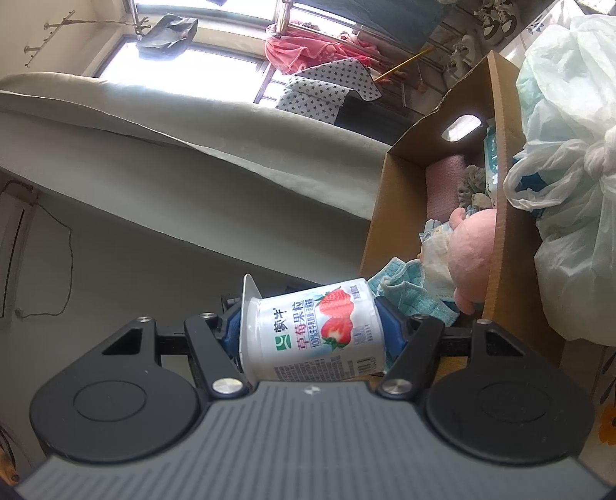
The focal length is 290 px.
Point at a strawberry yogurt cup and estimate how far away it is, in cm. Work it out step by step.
Pixel: (315, 338)
Endpoints: (240, 330), (383, 330)
Apparent size = 383 - 240 = 143 px
Actual size ≈ 5.6 cm
Distance from the camera = focal length · actual size / apparent size = 290 · 5.6 / 143 = 11.4 cm
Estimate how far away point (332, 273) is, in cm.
101.2
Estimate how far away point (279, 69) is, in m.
1.81
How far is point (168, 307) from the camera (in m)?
1.33
